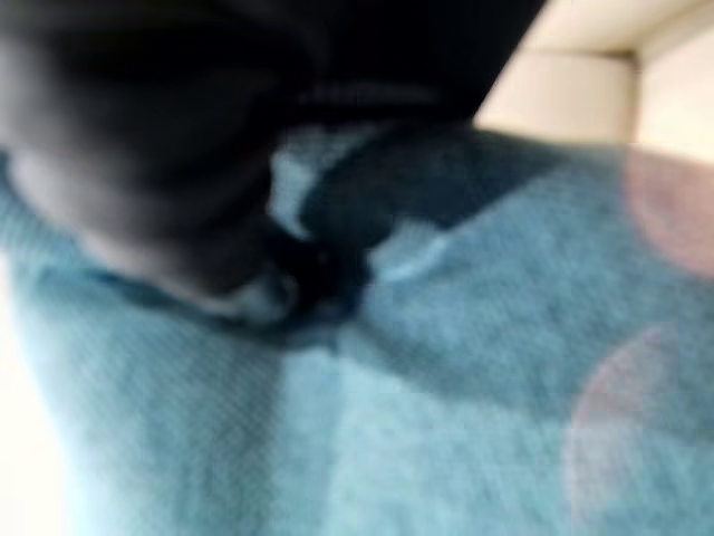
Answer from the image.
Out of point (186,209) and point (326,220), which is closer in?
point (186,209)

Out of point (328,64) and point (126,380), which is closer in?
point (328,64)

Estimate the camera's range to point (672,261). In m, please. No need to be exact.
0.08 m

What's the depth to point (681,259)? In m, please. No need to be exact.
0.08 m

What's the distance from my viewpoint to point (143,468)? In m, please. No need to be exact.
0.09 m

Q: distance between point (681,259) and point (328,64)? In m, please. No need to be exact.
0.09 m

